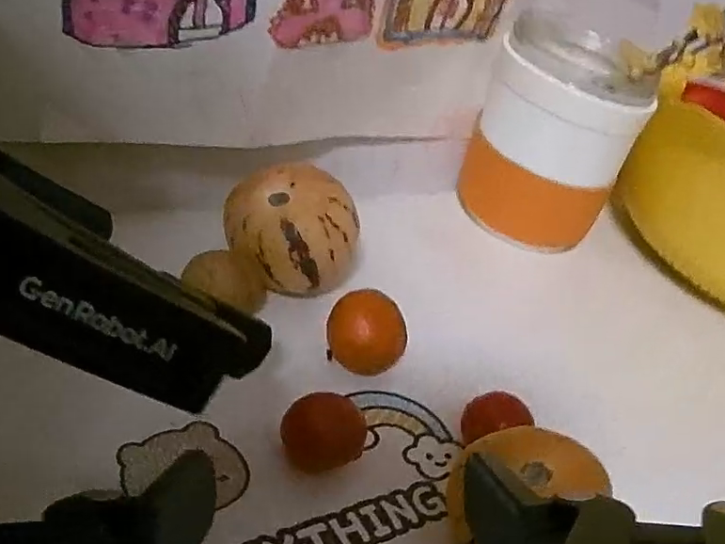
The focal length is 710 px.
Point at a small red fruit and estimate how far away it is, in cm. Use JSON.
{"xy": [497, 410], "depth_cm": 22.5}
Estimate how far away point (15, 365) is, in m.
0.208
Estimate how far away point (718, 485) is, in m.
0.247
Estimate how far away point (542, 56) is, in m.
0.300
